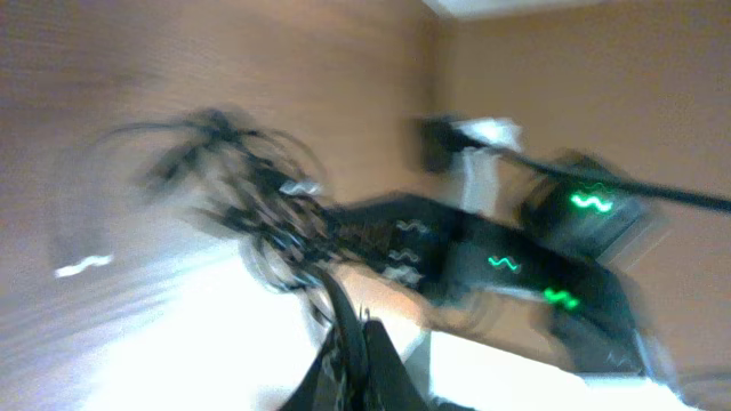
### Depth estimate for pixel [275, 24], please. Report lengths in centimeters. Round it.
Roughly 39 centimeters

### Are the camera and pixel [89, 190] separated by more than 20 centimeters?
Yes

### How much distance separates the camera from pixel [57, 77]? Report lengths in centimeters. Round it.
Roughly 24 centimeters

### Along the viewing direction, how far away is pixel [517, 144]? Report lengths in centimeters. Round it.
Roughly 87 centimeters

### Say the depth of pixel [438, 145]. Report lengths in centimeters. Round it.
Roughly 28 centimeters

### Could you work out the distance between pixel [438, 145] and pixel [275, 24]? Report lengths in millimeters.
Roughly 240 millimeters

